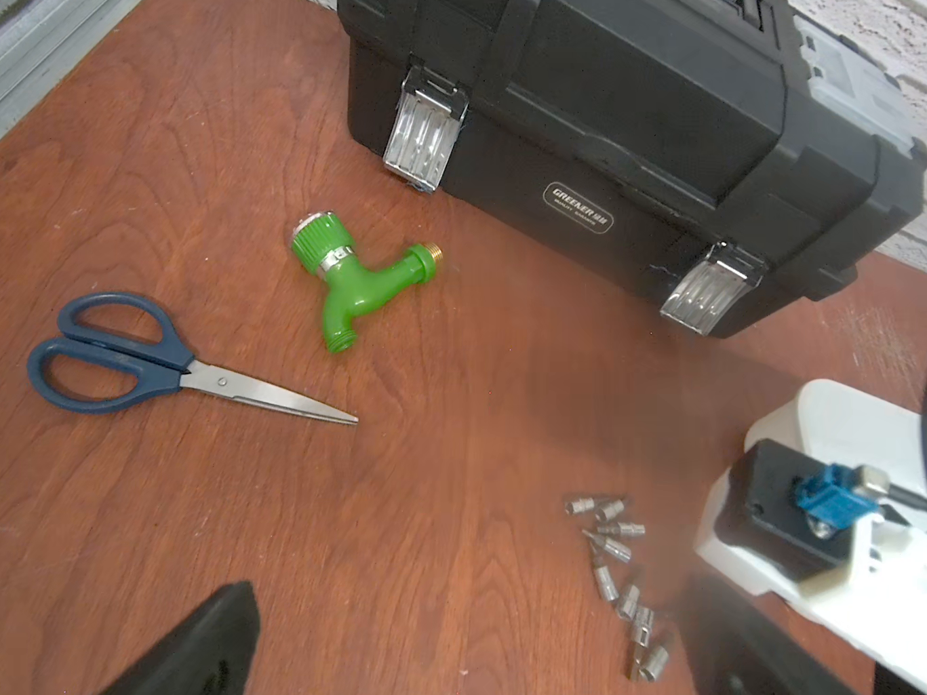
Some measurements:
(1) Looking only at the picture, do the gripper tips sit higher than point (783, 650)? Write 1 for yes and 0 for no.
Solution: 1
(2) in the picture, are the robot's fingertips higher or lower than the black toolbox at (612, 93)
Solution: Lower
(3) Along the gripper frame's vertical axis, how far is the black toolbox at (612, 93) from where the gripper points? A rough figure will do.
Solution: Up by 9cm
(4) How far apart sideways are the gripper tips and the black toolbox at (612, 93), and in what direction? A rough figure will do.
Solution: Right by 9cm
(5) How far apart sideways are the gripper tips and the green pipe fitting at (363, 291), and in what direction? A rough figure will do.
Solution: Left by 7cm
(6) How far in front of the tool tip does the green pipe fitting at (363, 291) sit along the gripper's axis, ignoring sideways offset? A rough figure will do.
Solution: Around 22cm
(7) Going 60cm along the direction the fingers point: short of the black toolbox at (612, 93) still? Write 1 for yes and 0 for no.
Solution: 0
